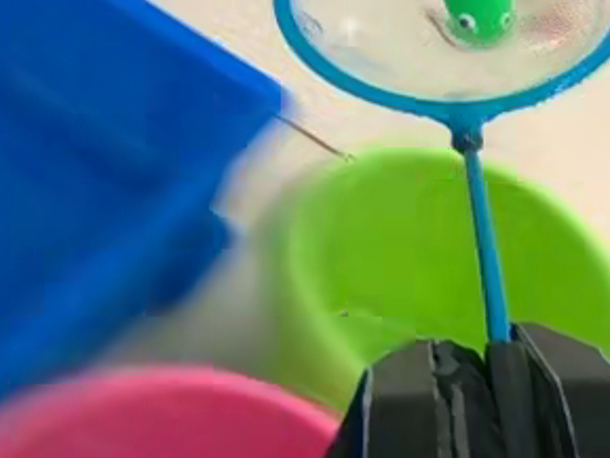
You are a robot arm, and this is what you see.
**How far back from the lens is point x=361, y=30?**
The camera is 17.5 cm from point x=361, y=30.

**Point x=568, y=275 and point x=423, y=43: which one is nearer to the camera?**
Point x=423, y=43 is in front.

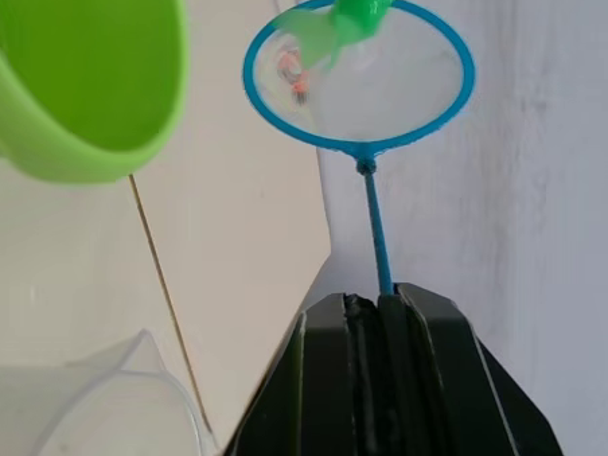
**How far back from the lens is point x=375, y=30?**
The camera is 18.3 cm from point x=375, y=30.

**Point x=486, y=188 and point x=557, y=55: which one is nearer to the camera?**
Point x=557, y=55 is in front.

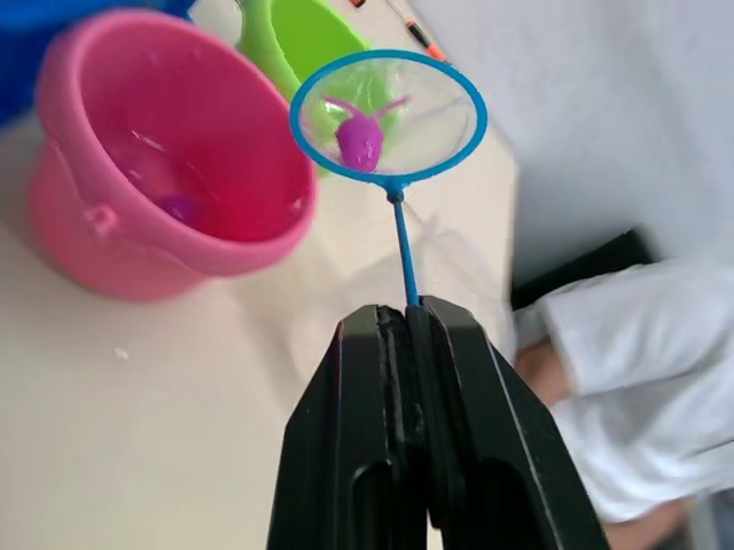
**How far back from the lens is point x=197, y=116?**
The camera is 22.5 cm from point x=197, y=116.

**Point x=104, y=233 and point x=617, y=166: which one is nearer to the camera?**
Point x=104, y=233 is in front.

